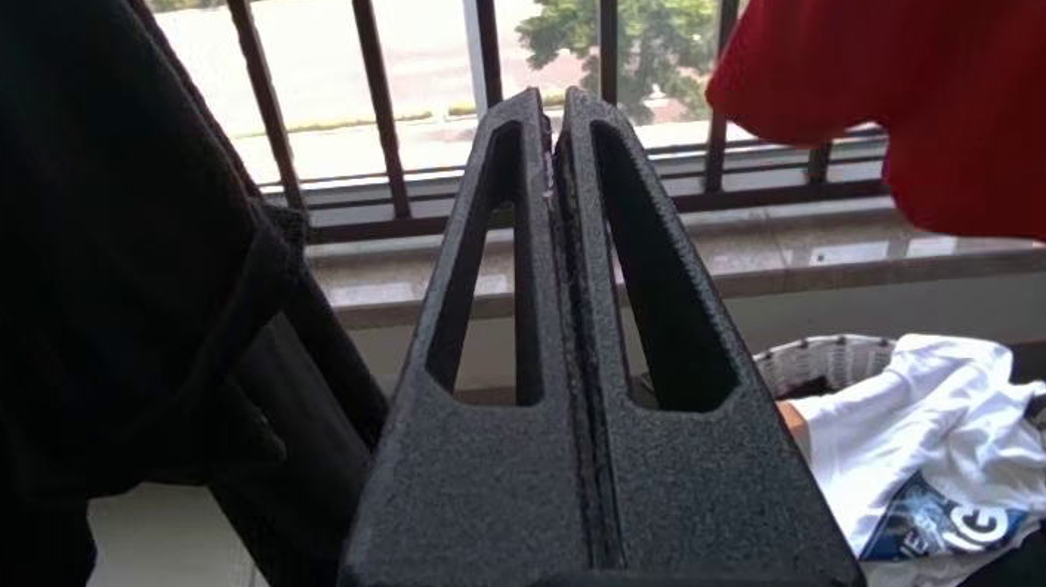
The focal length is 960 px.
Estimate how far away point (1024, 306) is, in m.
1.23
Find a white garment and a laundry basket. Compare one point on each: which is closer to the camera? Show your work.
White garment: pixel (928, 457), depth ≈ 90.5 cm
Laundry basket: pixel (849, 358), depth ≈ 101.7 cm
Depths: 90.5 < 101.7
Closer to the camera: white garment
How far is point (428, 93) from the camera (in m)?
1.16
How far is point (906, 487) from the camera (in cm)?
89.9
